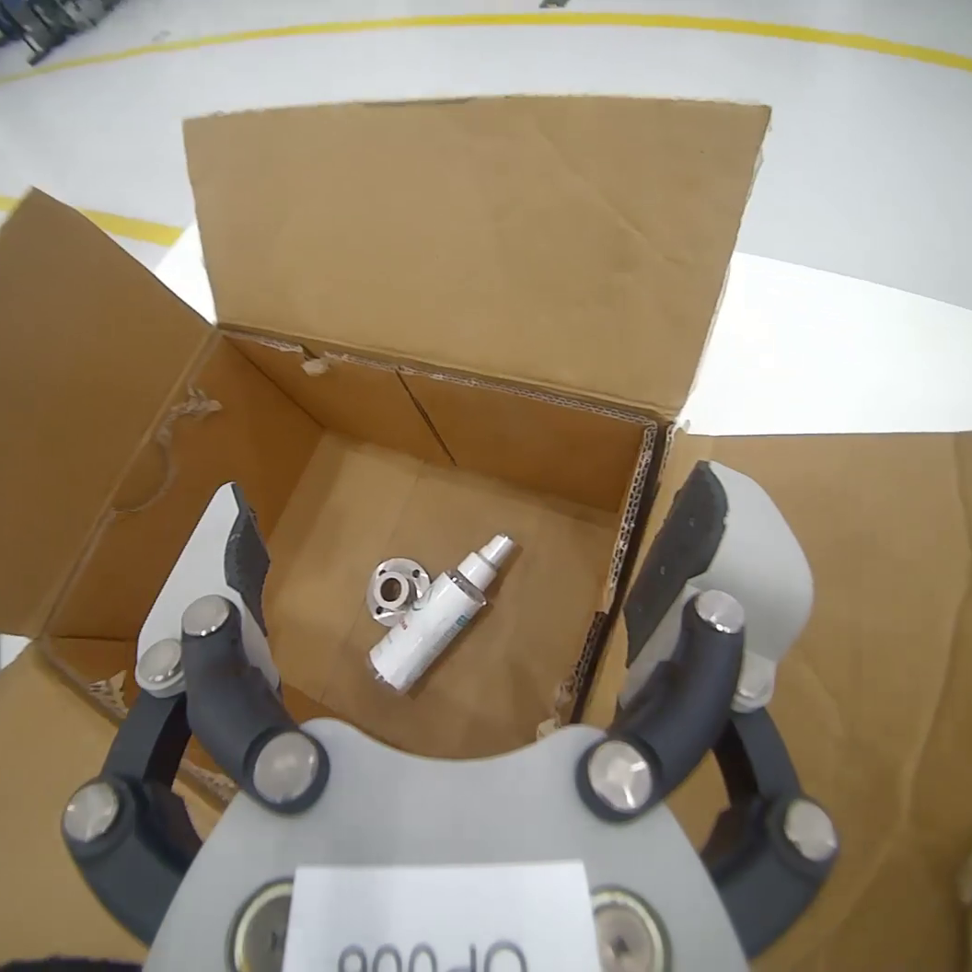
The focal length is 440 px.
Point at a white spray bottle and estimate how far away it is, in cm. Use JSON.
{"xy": [399, 659], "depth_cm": 30.7}
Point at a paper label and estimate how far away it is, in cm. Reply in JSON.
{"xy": [485, 916], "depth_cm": 4.4}
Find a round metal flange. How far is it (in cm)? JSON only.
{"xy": [399, 582], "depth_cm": 34.9}
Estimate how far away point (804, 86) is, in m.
1.220
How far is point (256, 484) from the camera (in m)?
0.381
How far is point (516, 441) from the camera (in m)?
0.295
